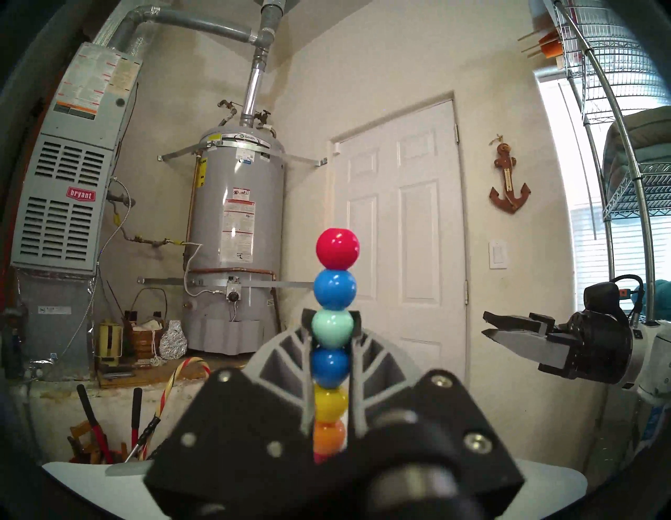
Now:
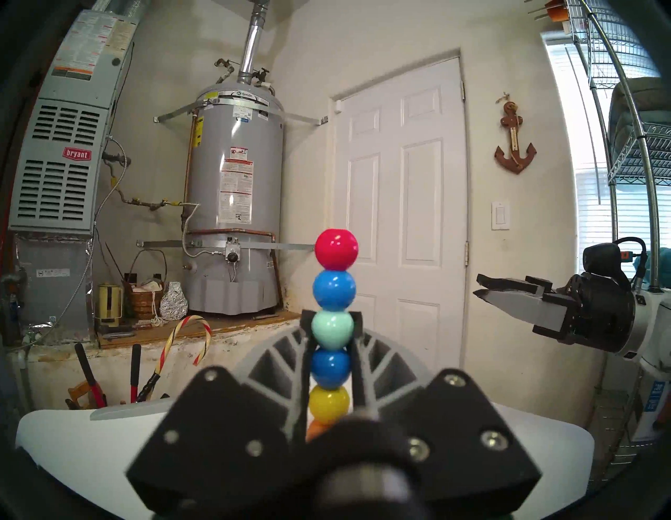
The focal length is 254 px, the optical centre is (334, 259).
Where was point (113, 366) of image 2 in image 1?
[113, 406]
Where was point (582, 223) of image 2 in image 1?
[579, 258]
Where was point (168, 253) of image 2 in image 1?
[169, 291]
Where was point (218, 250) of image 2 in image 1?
[220, 289]
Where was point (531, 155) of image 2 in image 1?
[525, 195]
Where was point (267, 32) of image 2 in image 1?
[268, 74]
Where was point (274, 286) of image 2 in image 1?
[274, 324]
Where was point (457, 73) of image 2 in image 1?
[451, 116]
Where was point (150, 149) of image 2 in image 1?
[154, 187]
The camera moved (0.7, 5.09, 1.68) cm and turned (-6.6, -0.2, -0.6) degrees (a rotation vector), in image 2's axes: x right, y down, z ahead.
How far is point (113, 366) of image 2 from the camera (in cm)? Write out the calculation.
Same point in image 1: (113, 406)
Lens distortion: too large to triangulate
Depth ~ 85.4 cm
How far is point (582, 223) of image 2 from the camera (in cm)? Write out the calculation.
Same point in image 1: (579, 258)
Lens distortion: too large to triangulate
Depth ~ 82.0 cm
